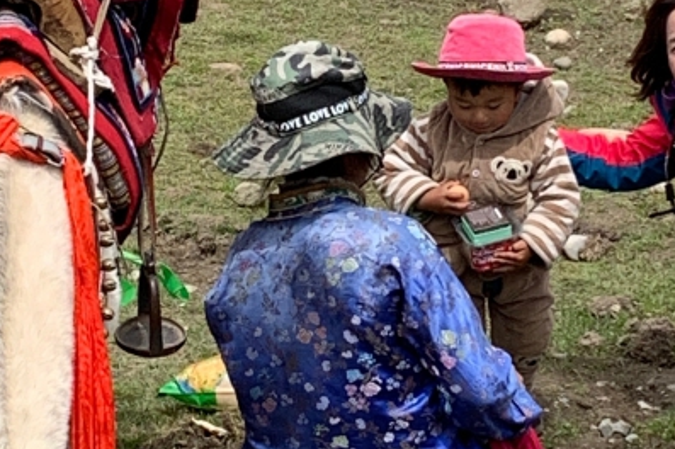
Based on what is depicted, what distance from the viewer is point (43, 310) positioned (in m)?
2.61

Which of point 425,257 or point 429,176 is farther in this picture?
point 429,176

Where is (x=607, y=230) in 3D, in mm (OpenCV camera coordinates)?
(916, 20, 5214)

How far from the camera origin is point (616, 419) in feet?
13.5

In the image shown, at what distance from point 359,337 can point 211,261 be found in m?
2.31

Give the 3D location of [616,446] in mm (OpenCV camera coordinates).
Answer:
(720, 573, 3964)

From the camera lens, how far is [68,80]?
10.7ft

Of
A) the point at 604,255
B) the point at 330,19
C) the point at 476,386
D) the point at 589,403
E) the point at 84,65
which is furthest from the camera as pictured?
the point at 330,19

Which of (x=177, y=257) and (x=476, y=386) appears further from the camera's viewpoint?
(x=177, y=257)

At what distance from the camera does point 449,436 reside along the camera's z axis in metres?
2.99

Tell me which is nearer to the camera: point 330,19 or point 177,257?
point 177,257

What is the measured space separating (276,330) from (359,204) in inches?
11.4

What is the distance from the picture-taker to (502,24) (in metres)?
3.62

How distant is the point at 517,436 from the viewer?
9.80 ft

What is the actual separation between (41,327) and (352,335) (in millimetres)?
591

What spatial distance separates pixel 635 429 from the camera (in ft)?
13.2

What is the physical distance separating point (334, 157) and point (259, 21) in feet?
14.9

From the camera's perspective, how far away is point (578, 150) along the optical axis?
13.5ft

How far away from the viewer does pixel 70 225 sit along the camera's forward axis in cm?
278

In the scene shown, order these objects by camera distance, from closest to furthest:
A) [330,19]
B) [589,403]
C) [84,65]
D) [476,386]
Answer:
[476,386], [84,65], [589,403], [330,19]

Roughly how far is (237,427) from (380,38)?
3.20 meters

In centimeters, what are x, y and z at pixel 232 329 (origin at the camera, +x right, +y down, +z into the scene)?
(-20, 20, 299)

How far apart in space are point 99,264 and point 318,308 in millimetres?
481
